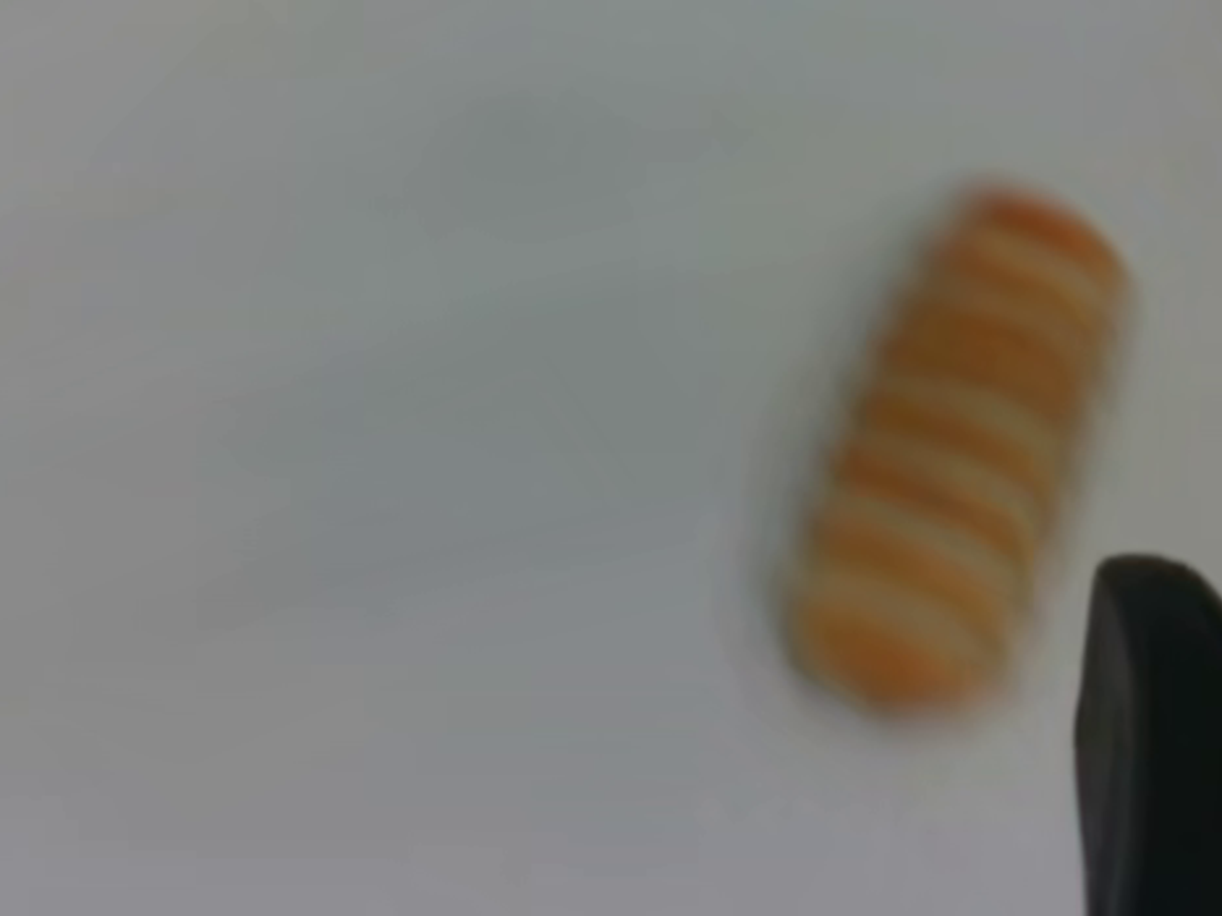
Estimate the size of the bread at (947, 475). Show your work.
Actual size ≈ 14.7 cm
Opposite edges: (869, 708), (1041, 200)
Apparent size = √((1041 − 869)² + (708 − 200)²) = 536 px
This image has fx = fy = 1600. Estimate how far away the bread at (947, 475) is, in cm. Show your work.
Distance = focal length × actual size / apparent size = 1600 × 14.7 / 536 = 43.9 cm
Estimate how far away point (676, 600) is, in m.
0.44
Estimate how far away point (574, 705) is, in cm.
42.6
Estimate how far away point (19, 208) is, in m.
0.50
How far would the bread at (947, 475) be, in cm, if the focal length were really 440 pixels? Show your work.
Distance = focal length × actual size / apparent size = 440 × 14.7 / 536 = 12.1 cm
